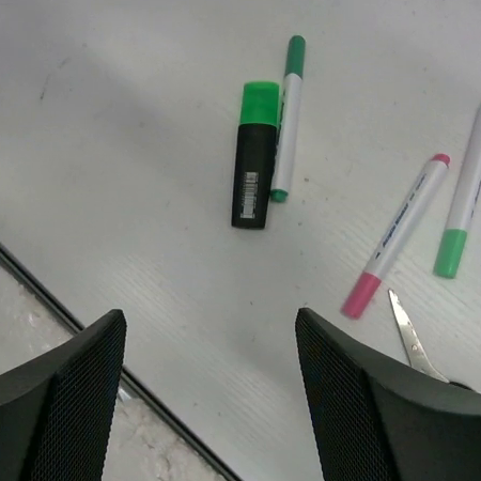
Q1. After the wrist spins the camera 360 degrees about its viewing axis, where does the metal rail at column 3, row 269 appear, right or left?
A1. Left.

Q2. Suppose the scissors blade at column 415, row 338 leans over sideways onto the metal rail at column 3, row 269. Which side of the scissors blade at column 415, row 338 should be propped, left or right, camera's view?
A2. Left.

